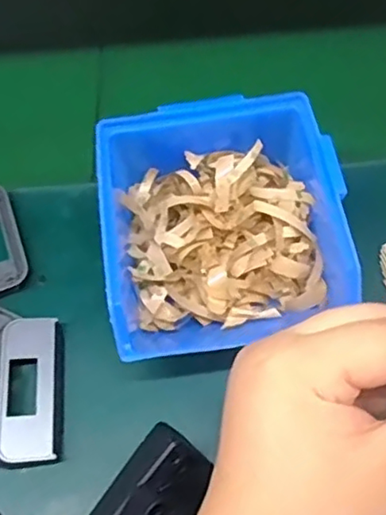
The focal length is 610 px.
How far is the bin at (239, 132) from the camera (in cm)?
34.1
